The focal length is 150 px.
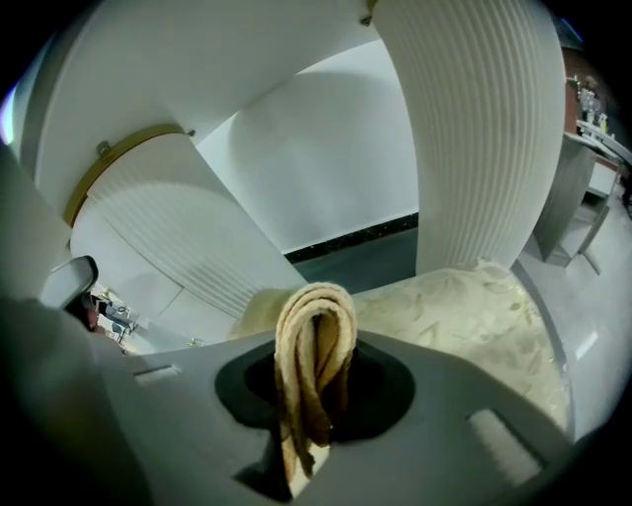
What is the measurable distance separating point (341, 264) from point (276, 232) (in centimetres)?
35.5

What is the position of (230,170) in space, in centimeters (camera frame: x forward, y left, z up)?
(50.0, 33.5, 33.0)

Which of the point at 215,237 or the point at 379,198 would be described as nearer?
the point at 215,237

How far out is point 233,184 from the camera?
543 mm

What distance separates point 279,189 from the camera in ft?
1.85

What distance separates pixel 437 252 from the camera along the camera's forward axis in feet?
0.95

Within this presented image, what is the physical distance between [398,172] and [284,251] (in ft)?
2.17

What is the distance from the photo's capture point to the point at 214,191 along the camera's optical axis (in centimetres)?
25.9

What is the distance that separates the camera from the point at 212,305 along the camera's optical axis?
249 millimetres

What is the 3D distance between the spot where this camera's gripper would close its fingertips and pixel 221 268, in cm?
23.4

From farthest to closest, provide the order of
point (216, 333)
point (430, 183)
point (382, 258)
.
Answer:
1. point (382, 258)
2. point (216, 333)
3. point (430, 183)

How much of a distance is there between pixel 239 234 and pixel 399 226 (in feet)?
2.23

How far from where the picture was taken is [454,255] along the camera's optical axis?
245mm

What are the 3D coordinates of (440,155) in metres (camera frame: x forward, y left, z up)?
(0.162, -0.191, 0.149)

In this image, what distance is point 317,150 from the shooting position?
1.491 feet

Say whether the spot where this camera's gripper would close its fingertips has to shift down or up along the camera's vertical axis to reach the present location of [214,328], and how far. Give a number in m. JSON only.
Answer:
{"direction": "down", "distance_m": 0.111}

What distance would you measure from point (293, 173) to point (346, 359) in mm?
579

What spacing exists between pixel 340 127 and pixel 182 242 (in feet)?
1.74

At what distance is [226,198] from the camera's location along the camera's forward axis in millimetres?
294

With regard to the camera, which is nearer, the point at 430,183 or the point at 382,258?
the point at 430,183

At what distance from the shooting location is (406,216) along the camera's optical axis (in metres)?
0.62

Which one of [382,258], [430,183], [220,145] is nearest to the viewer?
[430,183]

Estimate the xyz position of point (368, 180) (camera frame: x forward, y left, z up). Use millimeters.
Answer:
(521, -205, 281)

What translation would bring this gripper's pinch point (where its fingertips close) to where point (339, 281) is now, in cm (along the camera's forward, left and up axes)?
(57.3, -11.8, -7.4)

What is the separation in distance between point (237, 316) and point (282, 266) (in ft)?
0.72

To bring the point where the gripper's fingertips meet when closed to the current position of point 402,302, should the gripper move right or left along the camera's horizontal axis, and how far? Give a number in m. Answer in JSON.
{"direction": "right", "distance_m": 0.081}

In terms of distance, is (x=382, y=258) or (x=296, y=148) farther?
(x=382, y=258)
